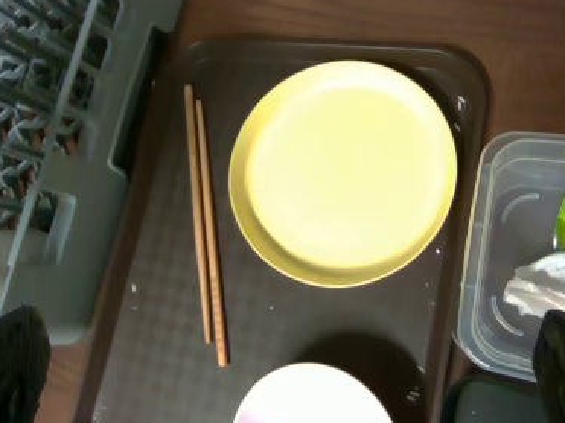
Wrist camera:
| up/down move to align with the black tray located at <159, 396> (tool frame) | 28.0 cm down |
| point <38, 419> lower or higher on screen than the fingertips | lower |
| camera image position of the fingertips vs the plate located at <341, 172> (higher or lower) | lower |
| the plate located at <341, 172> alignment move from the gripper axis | 4.5 cm to the right, then 10.2 cm down |
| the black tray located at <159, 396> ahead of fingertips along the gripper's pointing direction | 23.1 cm |
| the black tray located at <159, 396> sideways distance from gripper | 10.9 cm to the left |
